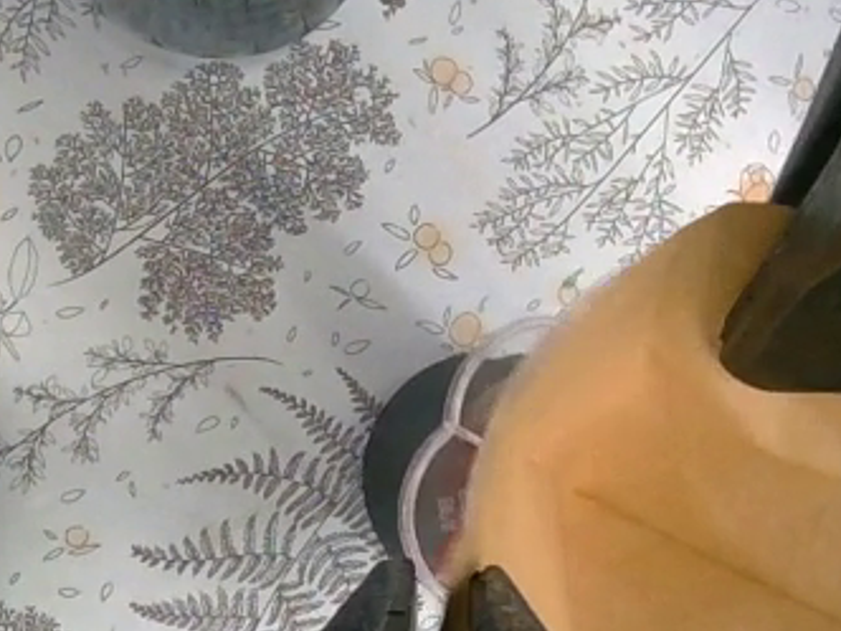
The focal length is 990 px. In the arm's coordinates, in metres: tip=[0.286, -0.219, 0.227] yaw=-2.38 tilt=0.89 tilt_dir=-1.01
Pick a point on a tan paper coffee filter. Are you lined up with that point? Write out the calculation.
Tan paper coffee filter: pixel (794, 573)
Spot straight below the gripper: (439, 586)
Offset right in the picture ≈ 0.065 m
Offset up in the picture ≈ 0.000 m
Picture right, in the arm's axes = (cos(yaw), sin(yaw)) = (cos(-2.38), sin(-2.38)) = (-0.724, -0.690)
Picture up, in the arm's axes = (-sin(yaw), cos(yaw)) = (0.690, -0.724)
Move = offset right · picture right + offset up · picture up = 0.065 · (-0.724, -0.690) + 0.000 · (0.690, -0.724) = (-0.047, -0.045) m
Target = tip + move = (0.286, -0.219) + (-0.047, -0.045) = (0.239, -0.264) m
Distance to move = √((-0.047)² + (-0.045)²) = 0.065 m
Lined up (within 0.02 m)? 0.065 ≥ 0.02, so no
